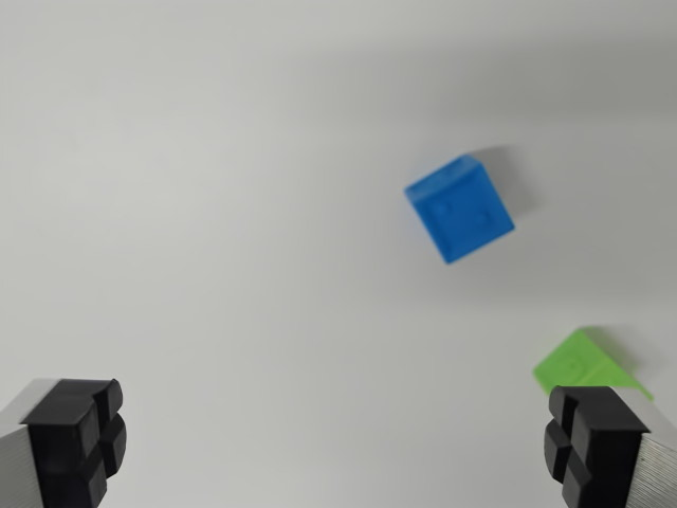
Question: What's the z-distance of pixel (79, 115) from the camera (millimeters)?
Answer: about 406mm

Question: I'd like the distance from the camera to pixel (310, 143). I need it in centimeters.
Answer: about 41.0cm

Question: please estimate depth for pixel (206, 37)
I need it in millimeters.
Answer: about 390mm

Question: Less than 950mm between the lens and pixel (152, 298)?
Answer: yes

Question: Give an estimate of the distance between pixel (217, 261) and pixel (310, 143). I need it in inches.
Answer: about 4.8in

